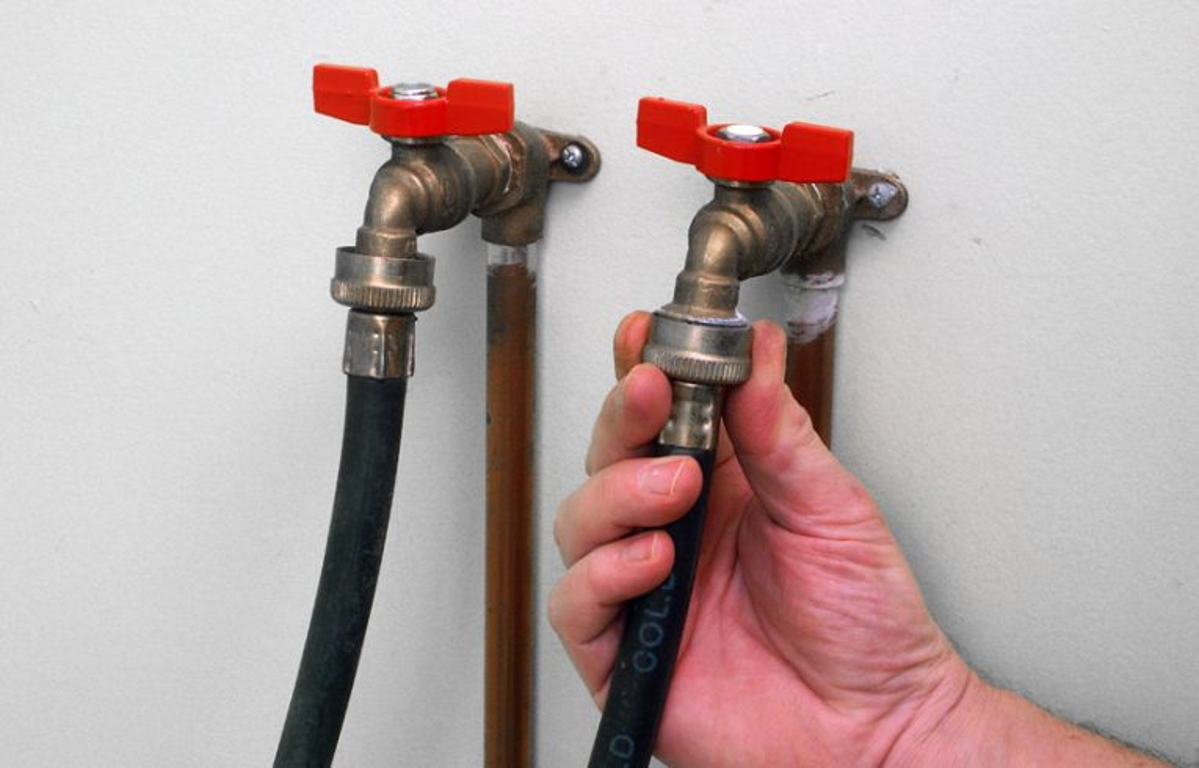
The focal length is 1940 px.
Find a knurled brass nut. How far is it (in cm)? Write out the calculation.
Pixel: (699, 348)
Edges: (649, 340), (748, 358)
Span in pixels = √((748 - 649)² + (358 - 340)²) = 101 px
True span ≈ 2.9 cm
Depth = focal length × true span / span in pixels = 1940 × 2.9 / 101 = 55.7 cm
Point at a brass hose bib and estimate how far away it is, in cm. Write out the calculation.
Pixel: (434, 196)
Edges: (344, 369), (494, 83)
Span in pixels = √((494 - 344)² + (369 - 83)²) = 323 px
True span ≈ 10.1 cm
Depth = focal length × true span / span in pixels = 1940 × 10.1 / 323 = 60.7 cm
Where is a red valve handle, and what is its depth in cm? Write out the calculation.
Pixel: (742, 155)
Edges: (637, 127), (848, 163)
Span in pixels = √((848 - 637)² + (163 - 127)²) = 214 px
True span ≈ 6.4 cm
Depth = focal length × true span / span in pixels = 1940 × 6.4 / 214 = 58.0 cm
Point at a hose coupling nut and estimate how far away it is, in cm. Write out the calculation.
Pixel: (383, 282)
Edges: (333, 278), (434, 289)
Span in pixels = √((434 - 333)² + (289 - 278)²) = 102 px
True span ≈ 3.2 cm
Depth = focal length × true span / span in pixels = 1940 × 3.2 / 102 = 60.9 cm
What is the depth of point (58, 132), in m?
0.755
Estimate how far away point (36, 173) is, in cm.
76.5
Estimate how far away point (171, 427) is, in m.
0.771
